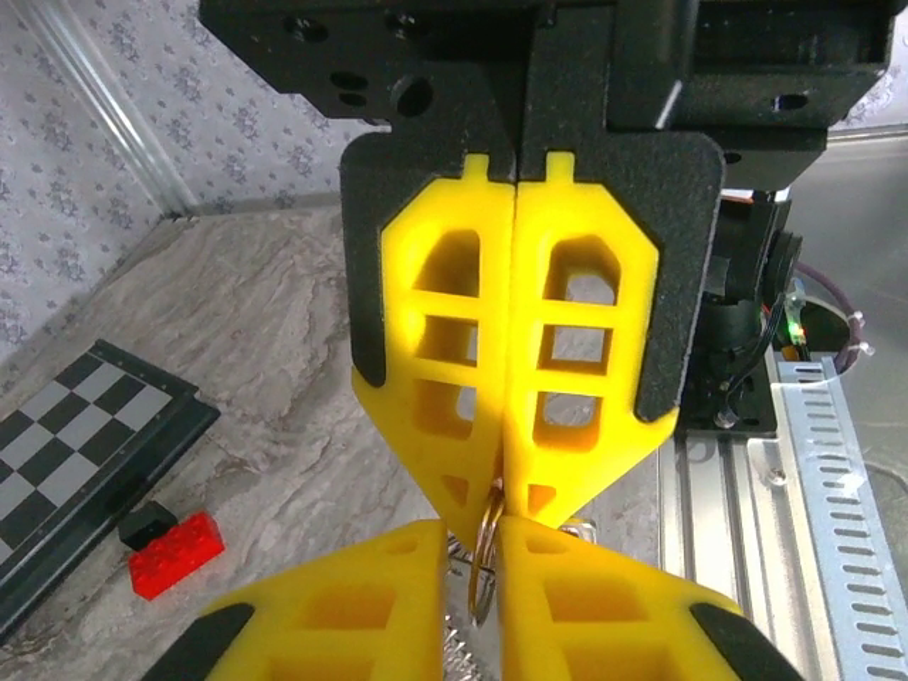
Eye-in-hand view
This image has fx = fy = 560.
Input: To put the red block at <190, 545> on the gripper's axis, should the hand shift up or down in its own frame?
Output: Down.
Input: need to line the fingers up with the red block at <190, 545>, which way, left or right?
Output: Left.
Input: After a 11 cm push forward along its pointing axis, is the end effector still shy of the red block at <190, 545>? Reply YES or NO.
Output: YES.
